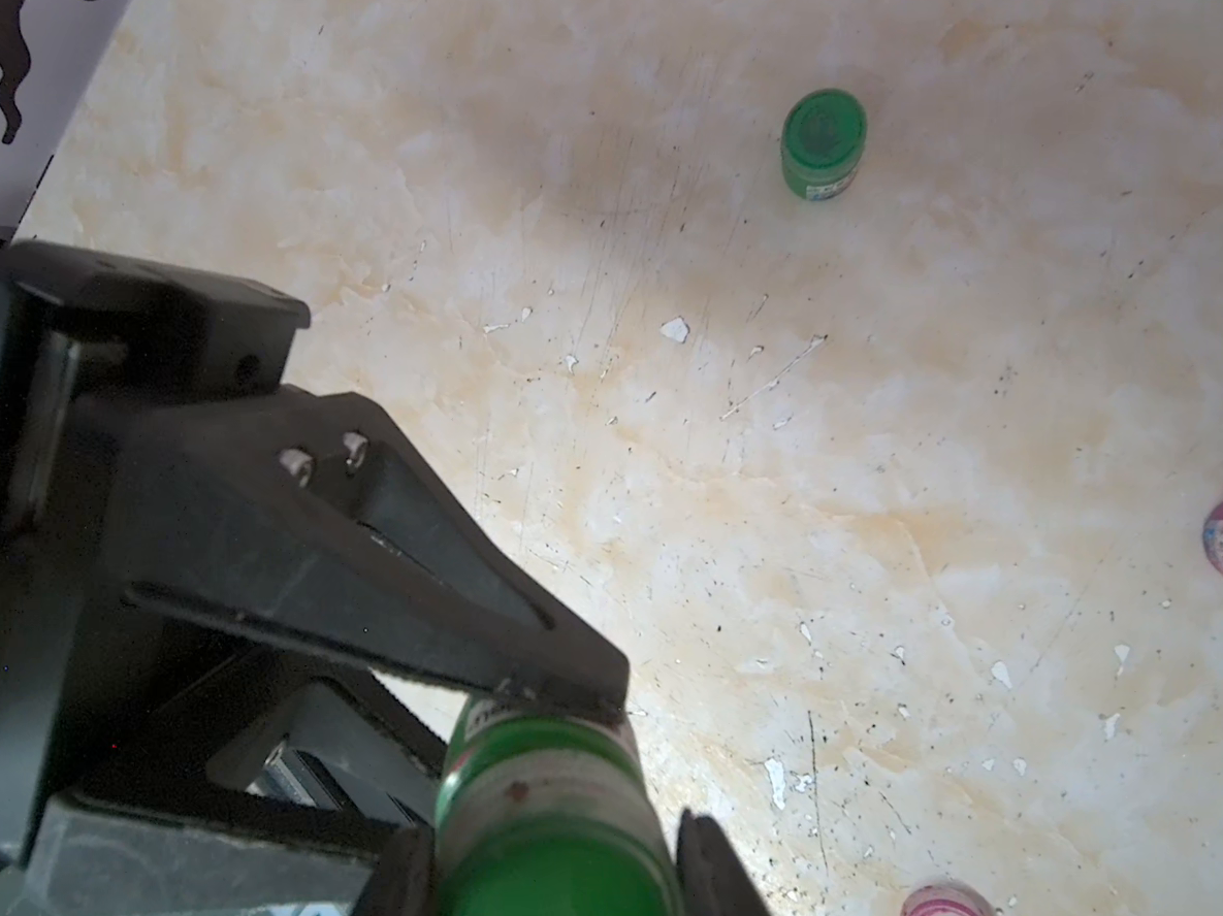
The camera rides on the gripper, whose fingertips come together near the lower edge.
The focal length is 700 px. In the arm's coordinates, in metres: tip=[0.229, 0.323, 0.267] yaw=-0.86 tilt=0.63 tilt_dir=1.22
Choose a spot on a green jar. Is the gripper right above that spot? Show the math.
Green jar: pixel (560, 887)
Where the gripper would land: (550, 863)
Error right in the picture ≈ 0.006 m
Error up in the picture ≈ 0.002 m
Picture right, in the arm's axes = (cos(yaw), sin(yaw)) = (cos(-0.86), sin(-0.86)) = (0.652, -0.758)
Picture up, in the arm's axes = (-sin(yaw), cos(yaw)) = (0.758, 0.652)
Move = error right * picture right + error up * picture up = 0.006 * (0.652, -0.758) + 0.002 * (0.758, 0.652) = (0.005, -0.003) m
Target = tip + move = (0.229, 0.323) + (0.005, -0.003) = (0.234, 0.320) m
Length of the move = sqrt(0.005^2 + (-0.003)^2) = 0.006 m
Lined up (within 0.02 m)? 0.006 < 0.02, so yes
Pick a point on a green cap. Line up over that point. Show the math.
Green cap: pixel (829, 118)
Where the gripper would land: (550, 863)
Error right in the picture ≈ 0.047 m
Error up in the picture ≈ 0.202 m
Picture right, in the arm's axes = (cos(yaw), sin(yaw)) = (cos(-0.86), sin(-0.86)) = (0.652, -0.758)
Picture up, in the arm's axes = (-sin(yaw), cos(yaw)) = (0.758, 0.652)
Move = error right * picture right + error up * picture up = 0.047 * (0.652, -0.758) + 0.202 * (0.758, 0.652) = (0.184, 0.096) m
Target = tip + move = (0.229, 0.323) + (0.184, 0.096) = (0.413, 0.419) m
Length of the move = sqrt(0.184^2 + 0.096^2) = 0.208 m
Lined up to begin with (within 0.02 m)? 0.208 >= 0.02, so no
